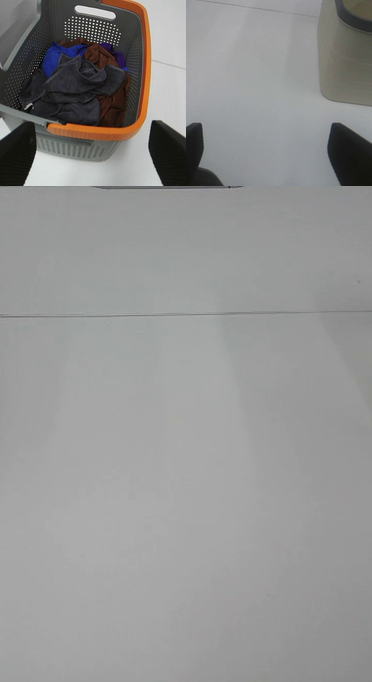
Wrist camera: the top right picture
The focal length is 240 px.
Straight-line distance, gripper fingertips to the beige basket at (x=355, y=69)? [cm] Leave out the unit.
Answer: 27.6
